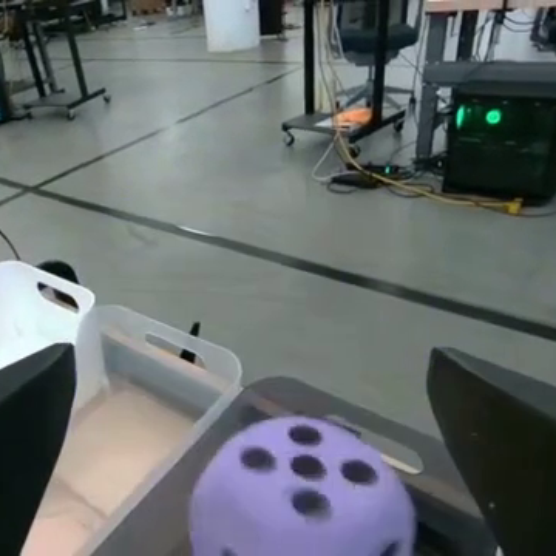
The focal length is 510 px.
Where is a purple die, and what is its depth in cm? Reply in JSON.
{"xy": [300, 482], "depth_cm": 23.4}
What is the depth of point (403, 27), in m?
3.03
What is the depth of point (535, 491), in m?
0.08
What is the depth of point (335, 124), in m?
3.20
